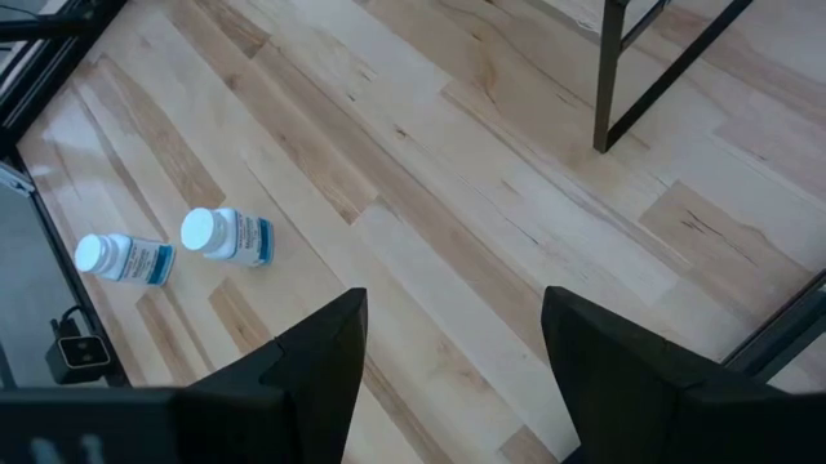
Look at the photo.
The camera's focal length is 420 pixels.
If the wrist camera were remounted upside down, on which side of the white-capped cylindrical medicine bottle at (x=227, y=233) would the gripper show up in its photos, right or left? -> Left
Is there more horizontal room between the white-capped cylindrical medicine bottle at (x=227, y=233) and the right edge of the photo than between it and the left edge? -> Yes
